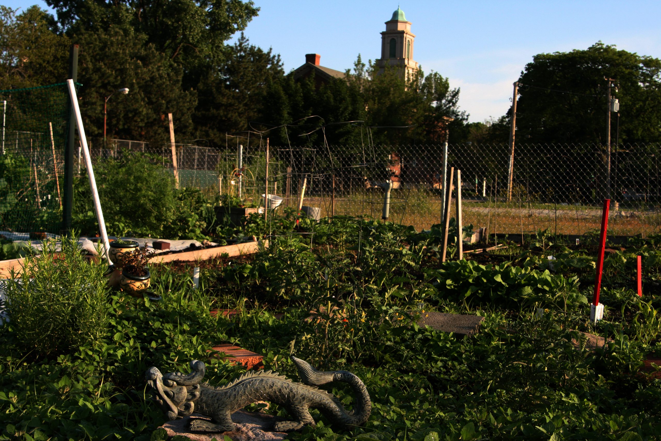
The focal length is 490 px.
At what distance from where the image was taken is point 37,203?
6.84 metres

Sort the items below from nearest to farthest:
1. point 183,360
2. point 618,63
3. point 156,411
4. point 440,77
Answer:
point 156,411 → point 183,360 → point 618,63 → point 440,77

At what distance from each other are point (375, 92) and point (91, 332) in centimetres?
3205

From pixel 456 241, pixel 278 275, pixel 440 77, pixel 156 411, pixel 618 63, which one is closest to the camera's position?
pixel 156 411

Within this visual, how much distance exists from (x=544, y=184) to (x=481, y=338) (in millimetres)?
13472

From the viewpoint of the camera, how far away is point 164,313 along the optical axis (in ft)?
10.6

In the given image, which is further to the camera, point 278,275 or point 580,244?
point 580,244

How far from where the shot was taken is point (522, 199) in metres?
10.4

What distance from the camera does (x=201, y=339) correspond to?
3.03 metres

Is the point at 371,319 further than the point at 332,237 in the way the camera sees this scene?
No

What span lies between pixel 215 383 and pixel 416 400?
991 mm

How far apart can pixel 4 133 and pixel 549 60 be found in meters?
32.1

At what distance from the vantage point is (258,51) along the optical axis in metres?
34.2

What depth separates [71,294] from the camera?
2.69 m

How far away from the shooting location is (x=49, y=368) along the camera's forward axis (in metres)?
2.59

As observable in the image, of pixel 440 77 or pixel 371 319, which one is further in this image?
pixel 440 77

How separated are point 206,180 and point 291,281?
33.1ft

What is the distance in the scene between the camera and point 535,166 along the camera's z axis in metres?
9.17

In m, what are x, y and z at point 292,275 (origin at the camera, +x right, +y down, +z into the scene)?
(-0.23, 0.33, 2.91)

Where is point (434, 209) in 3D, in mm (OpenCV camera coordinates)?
(2195, -224, 10297)

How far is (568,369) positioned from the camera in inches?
94.7

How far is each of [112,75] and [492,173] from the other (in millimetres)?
21224

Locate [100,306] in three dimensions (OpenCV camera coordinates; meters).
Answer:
(-1.28, 0.48, 2.71)
